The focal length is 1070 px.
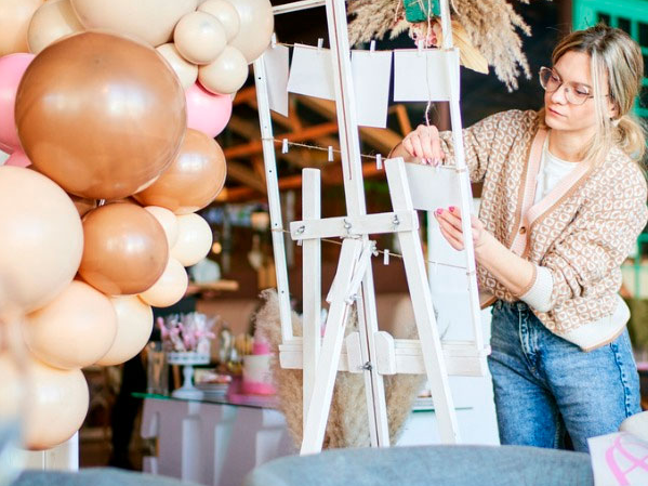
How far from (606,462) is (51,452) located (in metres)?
1.64

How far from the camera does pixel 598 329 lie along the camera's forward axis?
7.15 ft

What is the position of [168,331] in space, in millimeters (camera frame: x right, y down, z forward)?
(-677, 387, 4746)

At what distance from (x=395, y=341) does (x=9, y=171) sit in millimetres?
886

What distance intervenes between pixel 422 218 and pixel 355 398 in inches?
200

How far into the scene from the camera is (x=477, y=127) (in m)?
2.40

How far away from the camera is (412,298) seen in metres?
2.26

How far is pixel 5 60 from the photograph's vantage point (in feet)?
7.60

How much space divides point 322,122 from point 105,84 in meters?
7.37

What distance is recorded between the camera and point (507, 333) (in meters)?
2.26

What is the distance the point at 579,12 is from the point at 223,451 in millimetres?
3848

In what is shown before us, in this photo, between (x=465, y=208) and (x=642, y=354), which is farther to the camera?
(x=642, y=354)

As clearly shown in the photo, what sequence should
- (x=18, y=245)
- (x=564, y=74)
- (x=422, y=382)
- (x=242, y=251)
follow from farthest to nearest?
(x=242, y=251)
(x=422, y=382)
(x=564, y=74)
(x=18, y=245)

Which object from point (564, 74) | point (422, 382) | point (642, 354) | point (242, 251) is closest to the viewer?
point (564, 74)

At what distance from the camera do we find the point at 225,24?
7.80 feet

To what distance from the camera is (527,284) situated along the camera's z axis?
208 cm

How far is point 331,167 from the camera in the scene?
342 inches

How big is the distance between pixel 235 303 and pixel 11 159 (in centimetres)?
550

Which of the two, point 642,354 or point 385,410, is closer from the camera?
point 385,410

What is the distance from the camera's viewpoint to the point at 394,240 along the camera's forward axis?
8147 mm

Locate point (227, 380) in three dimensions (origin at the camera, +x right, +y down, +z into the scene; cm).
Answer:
(-42, 60, 473)

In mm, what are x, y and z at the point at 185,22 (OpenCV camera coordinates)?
(-292, -467, 2296)

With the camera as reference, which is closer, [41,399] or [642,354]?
[41,399]
